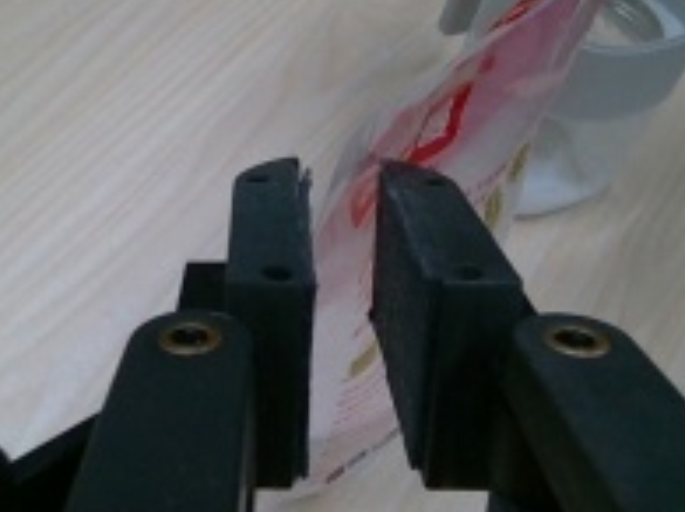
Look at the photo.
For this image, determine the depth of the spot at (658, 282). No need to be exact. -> 14 inches
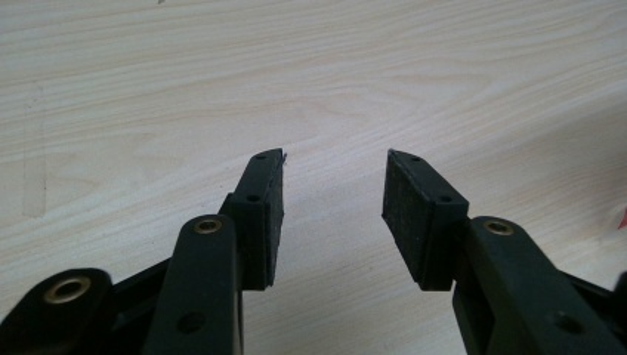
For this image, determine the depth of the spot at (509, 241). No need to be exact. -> 3 inches
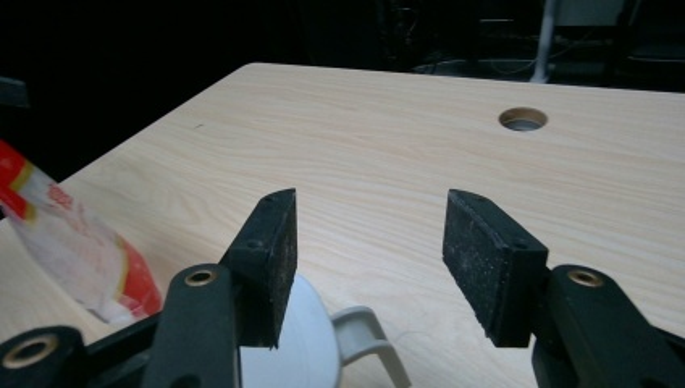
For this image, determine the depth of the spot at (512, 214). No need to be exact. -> 12 inches
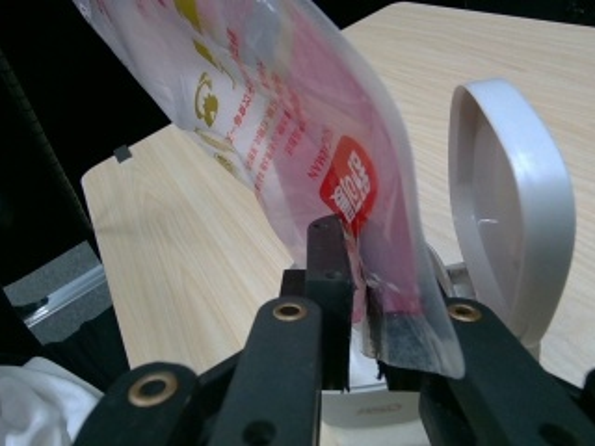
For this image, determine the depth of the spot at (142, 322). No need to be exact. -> 14 inches
